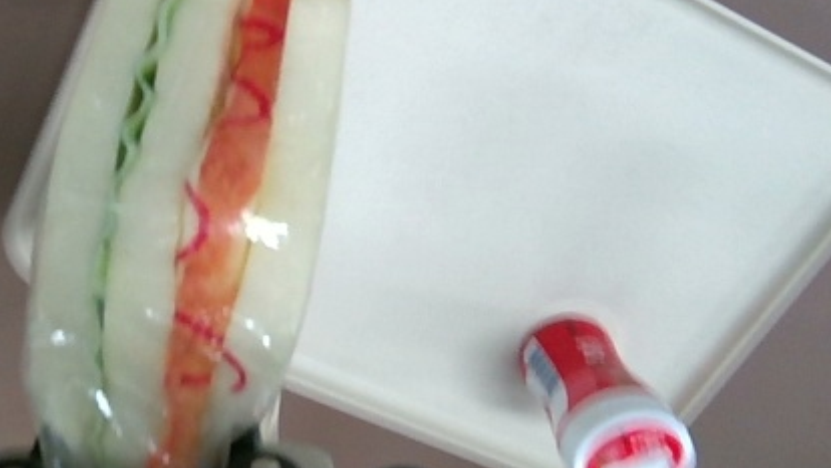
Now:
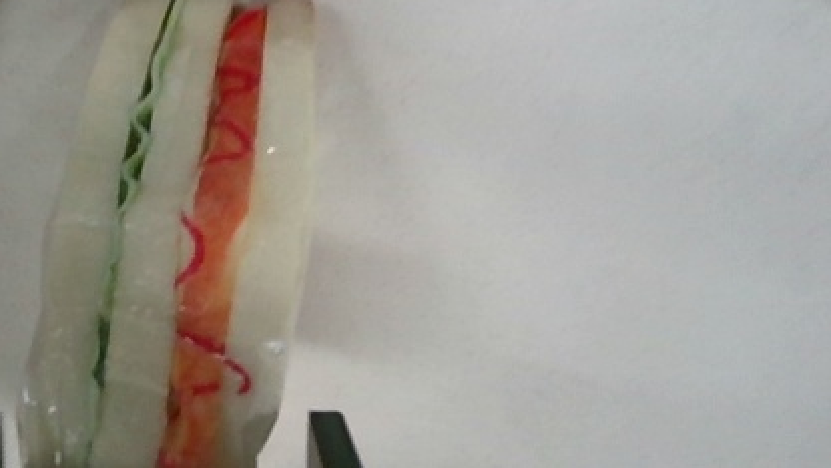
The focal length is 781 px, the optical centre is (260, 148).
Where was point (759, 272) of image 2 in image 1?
[561, 116]
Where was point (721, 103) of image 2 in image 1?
[535, 19]
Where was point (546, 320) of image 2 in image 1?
[446, 147]
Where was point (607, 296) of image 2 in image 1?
[479, 131]
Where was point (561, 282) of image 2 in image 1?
[453, 123]
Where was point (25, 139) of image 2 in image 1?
hidden
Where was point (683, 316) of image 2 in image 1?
[521, 143]
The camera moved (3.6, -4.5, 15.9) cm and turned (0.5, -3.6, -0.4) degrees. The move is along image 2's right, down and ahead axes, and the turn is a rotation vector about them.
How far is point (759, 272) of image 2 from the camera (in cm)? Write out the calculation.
In image 1: (561, 116)
Lens distortion: small
Corrected for the turn = (561, 116) rotated by (-0.5, 3.6, 0.4) degrees = (619, 124)
Shift in y = 124 − 272 = -148 px
Pixels from centre = 124 − 148 = -24 px
Depth = (focal length × move down − pixels from centre × move ahead) / shift = (781 × (-4.5) − (-24) × 15.9) / (-148) = (-3514.5 − (-381.6)) / (-148) = -3132.9 / (-148) = 21.2 cm
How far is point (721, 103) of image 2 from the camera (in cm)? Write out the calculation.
In image 1: (535, 19)
Lens distortion: small
Corrected for the turn = (535, 19) rotated by (-0.5, 3.6, 0.4) degrees = (592, 25)
Shift in x = 592 − 721 = -129 px
Pixels from centre = 592 − 260 = 332 px
Depth = (focal length × move right − pixels from centre × move ahead) / shift = (781 × 3.6 − 332 × 15.9) / (-129) = (2811.6 − 5278.8) / (-129) = -2467.2 / (-129) = 19.1 cm
